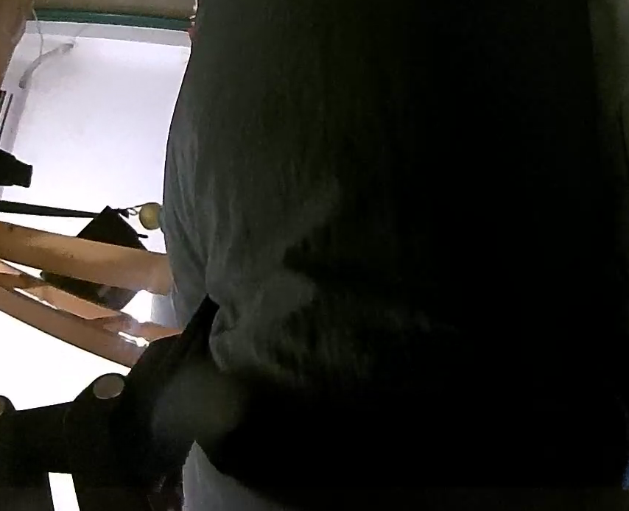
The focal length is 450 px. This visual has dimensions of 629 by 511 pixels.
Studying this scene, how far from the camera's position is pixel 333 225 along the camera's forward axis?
0.078 m

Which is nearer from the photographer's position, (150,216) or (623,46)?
(623,46)

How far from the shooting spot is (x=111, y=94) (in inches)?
86.08

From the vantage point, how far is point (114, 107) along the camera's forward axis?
7.173 ft

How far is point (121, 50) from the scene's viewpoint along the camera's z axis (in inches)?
85.86

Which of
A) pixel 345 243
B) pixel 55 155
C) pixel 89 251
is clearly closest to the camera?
pixel 345 243

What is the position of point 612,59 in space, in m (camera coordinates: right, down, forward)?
(0.077, -0.050, 0.091)

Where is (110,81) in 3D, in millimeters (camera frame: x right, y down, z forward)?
(-1162, -888, 2185)

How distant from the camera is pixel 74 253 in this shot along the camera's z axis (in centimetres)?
88.0

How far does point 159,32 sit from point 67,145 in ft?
2.587

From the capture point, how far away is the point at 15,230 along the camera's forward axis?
0.896 m

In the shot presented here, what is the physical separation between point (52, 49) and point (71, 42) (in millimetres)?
138

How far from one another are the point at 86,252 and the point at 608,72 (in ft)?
3.207

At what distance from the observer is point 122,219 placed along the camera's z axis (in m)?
0.962

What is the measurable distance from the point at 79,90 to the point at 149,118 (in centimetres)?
50.8

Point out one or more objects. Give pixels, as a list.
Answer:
- dark garment (392, 117)

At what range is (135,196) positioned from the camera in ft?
7.152

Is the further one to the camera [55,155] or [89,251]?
[55,155]
